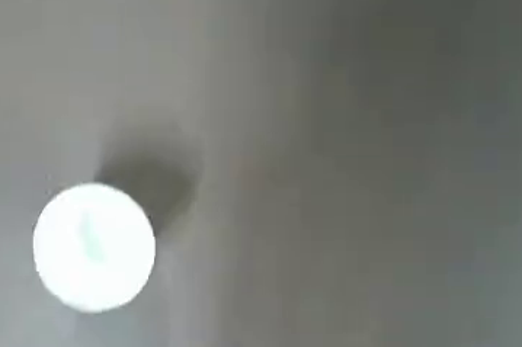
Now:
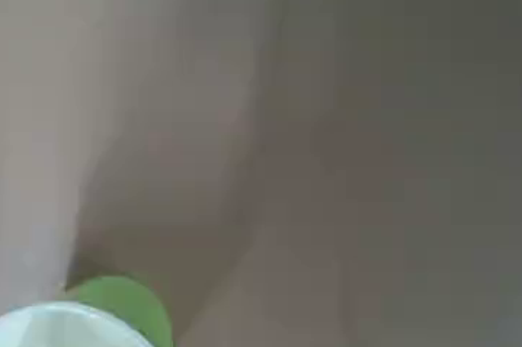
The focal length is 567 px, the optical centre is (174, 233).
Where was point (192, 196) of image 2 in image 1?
[163, 150]
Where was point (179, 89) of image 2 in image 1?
[155, 89]
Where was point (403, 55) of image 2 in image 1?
[281, 69]
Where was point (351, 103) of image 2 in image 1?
[252, 96]
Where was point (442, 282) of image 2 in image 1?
[308, 199]
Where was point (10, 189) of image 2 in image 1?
[57, 147]
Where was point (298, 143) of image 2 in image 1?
[223, 119]
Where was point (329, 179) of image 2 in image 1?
[241, 140]
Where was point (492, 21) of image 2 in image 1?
[329, 50]
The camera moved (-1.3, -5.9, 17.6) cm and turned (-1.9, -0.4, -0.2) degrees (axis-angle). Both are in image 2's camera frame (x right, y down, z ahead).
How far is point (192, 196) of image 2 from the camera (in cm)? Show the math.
In image 1: (163, 150)
Lens distortion: small
With the camera's turn undone = (163, 150) rotated by (1.9, 0.4, 0.2) degrees = (167, 131)
Disparity in y = 131 - 196 = -65 px
Pixels from centre = 131 - 233 = -102 px
Depth = (focal length × move down - pixels from centre × move ahead) / disparity = (567 × (-5.9) - (-102) × 17.6) / (-65) = (-3345.3 - (-1795.2)) / (-65) = -1550.1 / (-65) = 23.8 cm
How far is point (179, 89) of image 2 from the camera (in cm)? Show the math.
In image 1: (155, 89)
Lens distortion: small
With the camera's turn undone = (155, 89) rotated by (1.9, 0.4, 0.2) degrees = (159, 69)
Disparity in x = 159 - 179 = -20 px
Pixels from centre = 159 - 174 = -15 px
Depth = (focal length × move right - pixels from centre × move ahead) / disparity = (567 × (-1.3) - (-15) × 17.6) / (-20) = (-737.1 - (-264)) / (-20) = -473.1 / (-20) = 23.7 cm
